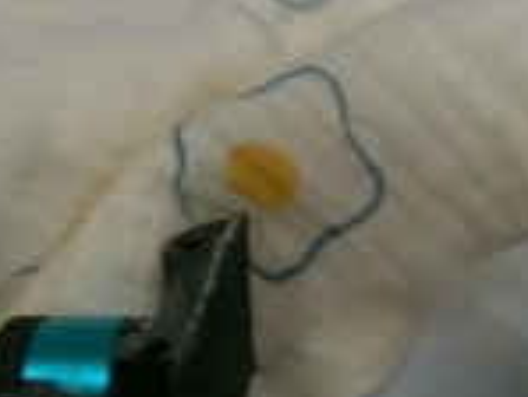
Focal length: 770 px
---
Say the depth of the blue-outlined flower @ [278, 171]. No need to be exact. 4 inches
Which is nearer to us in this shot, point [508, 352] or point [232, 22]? point [508, 352]
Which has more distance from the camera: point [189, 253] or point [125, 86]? point [125, 86]
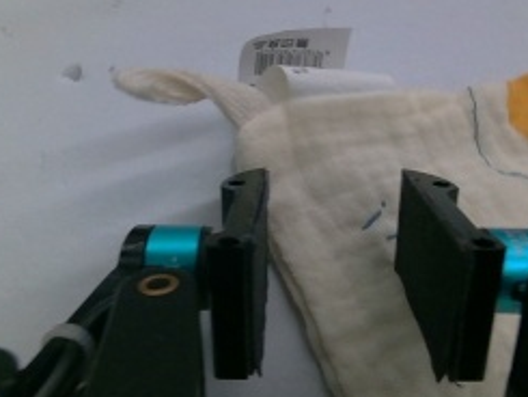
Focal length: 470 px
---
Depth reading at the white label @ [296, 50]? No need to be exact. 5 inches
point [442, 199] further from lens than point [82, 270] no
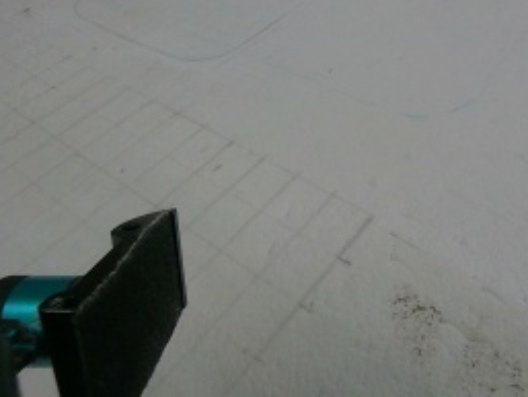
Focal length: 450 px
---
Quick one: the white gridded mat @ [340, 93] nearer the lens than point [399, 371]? no
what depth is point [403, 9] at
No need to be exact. 11 inches
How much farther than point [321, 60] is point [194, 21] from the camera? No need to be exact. 2 inches
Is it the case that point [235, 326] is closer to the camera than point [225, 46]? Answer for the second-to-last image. yes
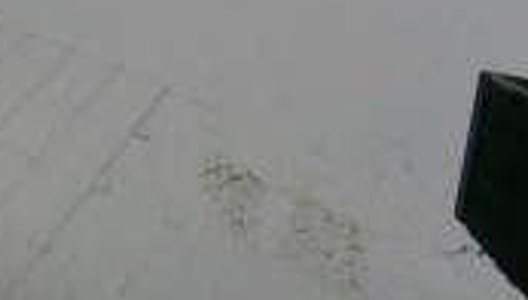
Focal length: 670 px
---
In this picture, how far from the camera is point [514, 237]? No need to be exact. 4 inches
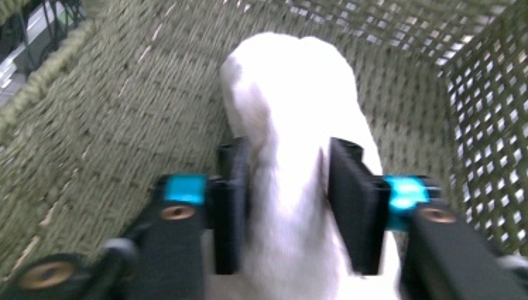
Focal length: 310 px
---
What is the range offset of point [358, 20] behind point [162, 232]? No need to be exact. 8 inches
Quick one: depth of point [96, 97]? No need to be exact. 7 inches
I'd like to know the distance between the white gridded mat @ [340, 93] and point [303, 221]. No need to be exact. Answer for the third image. 3 inches
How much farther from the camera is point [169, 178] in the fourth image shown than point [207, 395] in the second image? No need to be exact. 4 inches
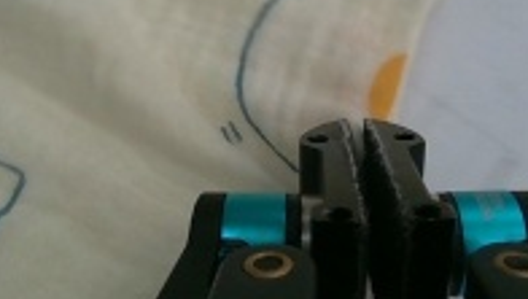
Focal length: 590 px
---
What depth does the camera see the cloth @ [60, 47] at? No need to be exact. 4 inches
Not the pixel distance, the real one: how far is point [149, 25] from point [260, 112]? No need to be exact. 1 inch
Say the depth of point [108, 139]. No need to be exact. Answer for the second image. 5 inches
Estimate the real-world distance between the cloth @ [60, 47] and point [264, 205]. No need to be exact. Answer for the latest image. 2 inches
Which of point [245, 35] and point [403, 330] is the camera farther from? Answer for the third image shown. point [245, 35]
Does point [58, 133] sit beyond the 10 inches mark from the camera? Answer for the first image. no
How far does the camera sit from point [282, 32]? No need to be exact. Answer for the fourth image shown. 10 inches
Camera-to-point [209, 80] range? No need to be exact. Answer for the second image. 4 inches
